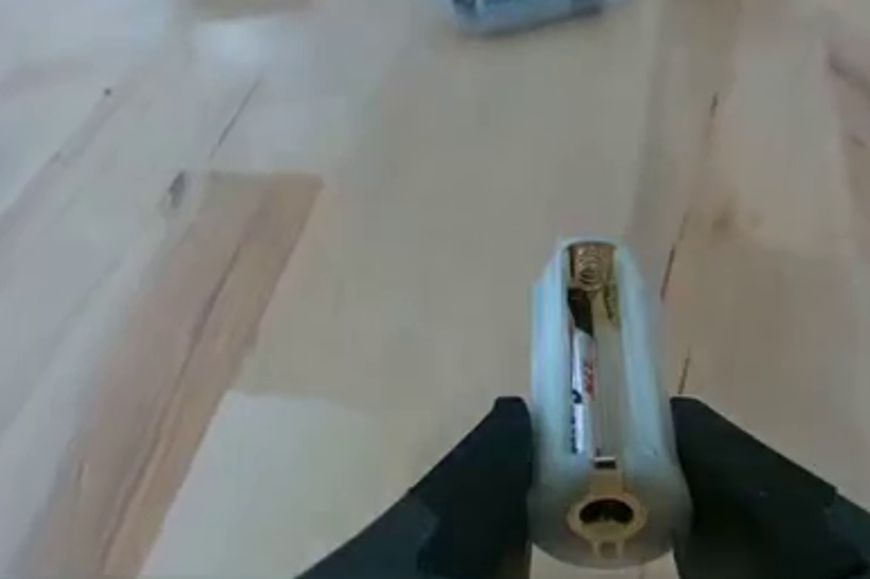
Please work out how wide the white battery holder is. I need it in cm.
1.9 cm
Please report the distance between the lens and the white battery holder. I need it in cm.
9.6 cm
